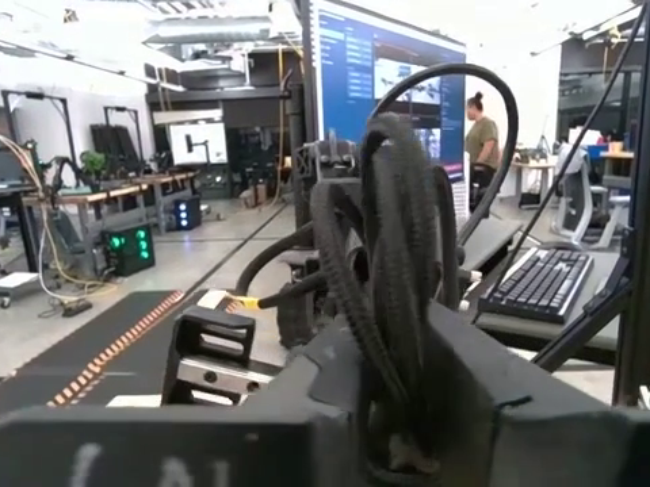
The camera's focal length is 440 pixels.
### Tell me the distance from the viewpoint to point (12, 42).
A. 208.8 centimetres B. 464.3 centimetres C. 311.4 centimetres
B. 464.3 centimetres

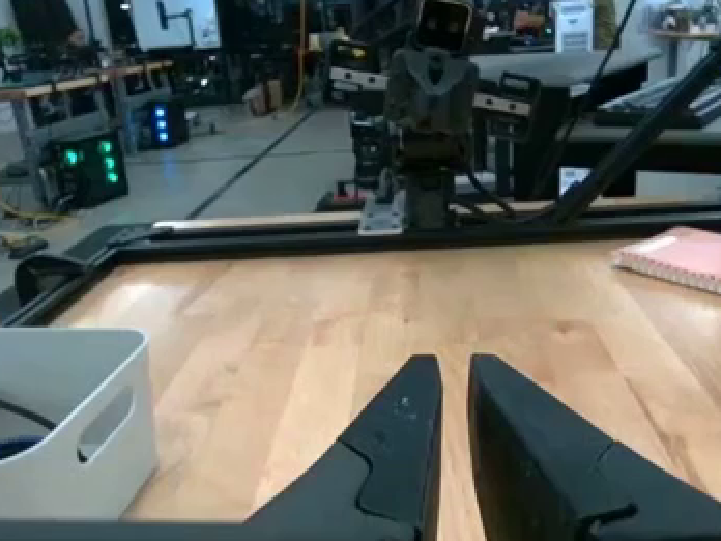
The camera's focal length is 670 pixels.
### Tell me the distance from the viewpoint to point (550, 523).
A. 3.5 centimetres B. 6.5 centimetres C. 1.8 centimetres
B. 6.5 centimetres

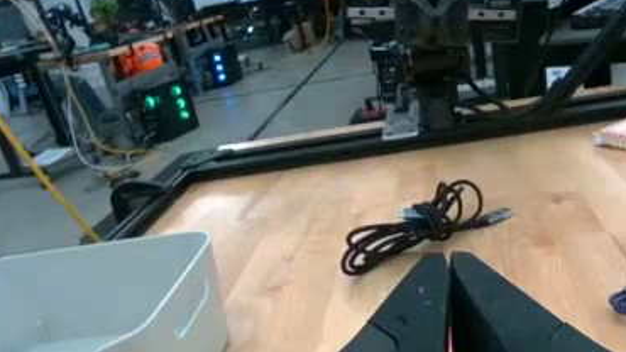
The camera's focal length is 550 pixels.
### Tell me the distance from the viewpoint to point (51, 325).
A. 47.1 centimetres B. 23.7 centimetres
A. 47.1 centimetres

